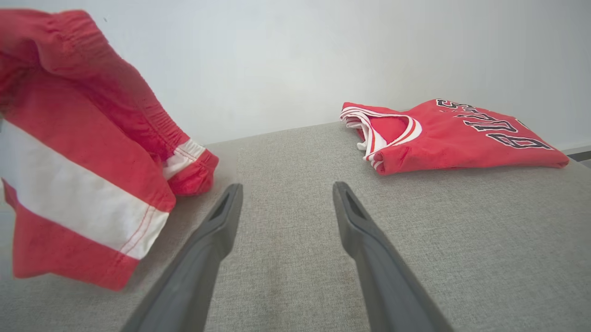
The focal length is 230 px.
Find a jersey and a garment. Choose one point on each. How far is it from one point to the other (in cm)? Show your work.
Jersey: at (448, 135), depth ≈ 24.4 cm
Garment: at (83, 184), depth ≈ 15.0 cm
Offset in the image plane ≈ 31.7 cm
Depth offset = 24.4 − 15.0 = 9.4 cm
Distance = √(offset in the image plane² + depth offset²) = √(31.7² + 9.4²) = 33.1 cm
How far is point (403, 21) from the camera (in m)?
0.454
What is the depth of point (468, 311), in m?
0.134
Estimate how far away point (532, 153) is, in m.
0.220
